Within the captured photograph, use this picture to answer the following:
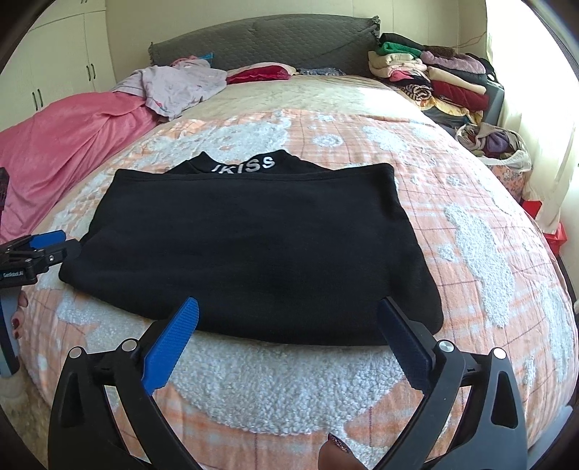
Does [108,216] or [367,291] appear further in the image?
[108,216]

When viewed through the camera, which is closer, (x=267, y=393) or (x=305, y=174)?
(x=267, y=393)

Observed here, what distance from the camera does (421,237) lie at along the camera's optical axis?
0.687 feet

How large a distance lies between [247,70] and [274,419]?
1733 millimetres

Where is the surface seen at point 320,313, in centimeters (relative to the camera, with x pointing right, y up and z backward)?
(2.3, -5.5, -15.2)

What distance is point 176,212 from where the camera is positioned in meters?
0.225

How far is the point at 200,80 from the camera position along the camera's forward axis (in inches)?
42.03

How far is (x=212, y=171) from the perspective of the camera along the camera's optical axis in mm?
304

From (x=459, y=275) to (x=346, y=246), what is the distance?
0.125 m

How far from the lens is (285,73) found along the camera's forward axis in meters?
1.146

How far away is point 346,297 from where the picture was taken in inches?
6.12

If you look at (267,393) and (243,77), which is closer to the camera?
(267,393)

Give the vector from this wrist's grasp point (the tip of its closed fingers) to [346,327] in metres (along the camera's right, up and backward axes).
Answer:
(0.040, -0.028, -0.016)

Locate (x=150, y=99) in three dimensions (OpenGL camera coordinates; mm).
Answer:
(-518, 520, -600)

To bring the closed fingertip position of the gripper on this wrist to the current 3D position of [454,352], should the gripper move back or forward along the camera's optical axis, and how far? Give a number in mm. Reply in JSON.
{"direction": "back", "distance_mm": 74}

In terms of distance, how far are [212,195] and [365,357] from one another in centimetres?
23.0

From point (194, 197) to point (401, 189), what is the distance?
0.883ft

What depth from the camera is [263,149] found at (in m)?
0.377

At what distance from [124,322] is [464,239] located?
1.225ft

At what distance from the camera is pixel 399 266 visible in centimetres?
16.2

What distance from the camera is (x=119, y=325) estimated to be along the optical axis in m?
0.154

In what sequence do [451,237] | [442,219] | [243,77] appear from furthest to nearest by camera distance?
1. [243,77]
2. [442,219]
3. [451,237]

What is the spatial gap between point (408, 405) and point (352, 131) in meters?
0.487

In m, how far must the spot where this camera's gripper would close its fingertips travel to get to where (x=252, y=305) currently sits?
0.043

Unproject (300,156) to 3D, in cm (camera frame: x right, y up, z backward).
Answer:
(2.1, 13.2, -34.9)

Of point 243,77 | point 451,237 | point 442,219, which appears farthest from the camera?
point 243,77

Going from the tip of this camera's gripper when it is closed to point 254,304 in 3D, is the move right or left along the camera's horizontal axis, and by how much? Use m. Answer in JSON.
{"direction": "left", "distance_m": 0.026}
